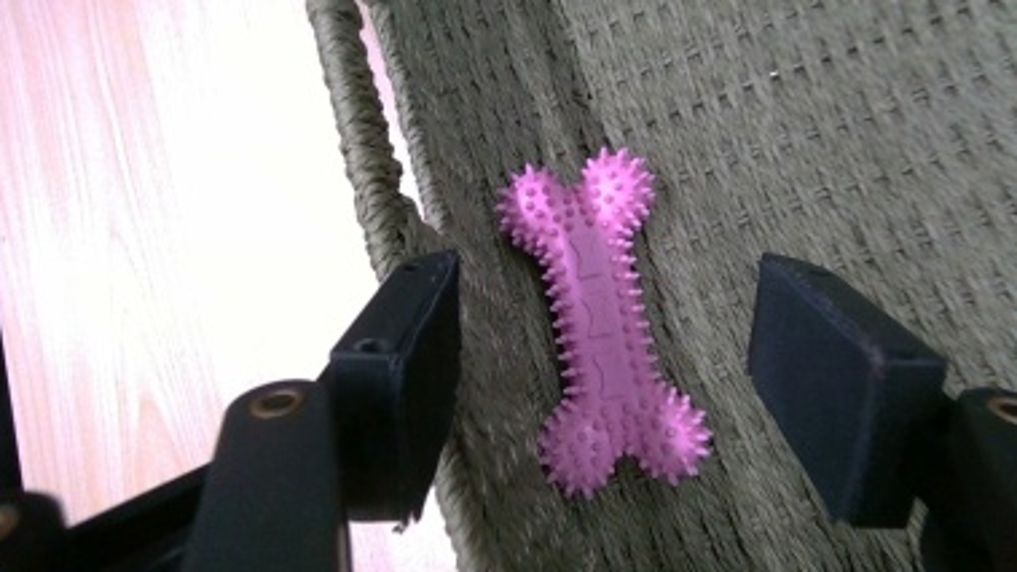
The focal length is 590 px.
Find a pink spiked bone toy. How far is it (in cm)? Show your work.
Position in the image: (623, 414)
Opposite edges: (580, 182), (627, 452)
Span in the image = sqrt((627 - 580)^2 + (452 - 182)^2) = 274 px
Real span ≈ 9.4 cm
Distance from the camera = focal length * real span / span in the image = 590 * 9.4 / 274 = 20.2 cm
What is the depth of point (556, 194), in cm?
20.9
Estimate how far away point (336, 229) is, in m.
0.257
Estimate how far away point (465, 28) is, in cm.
25.5
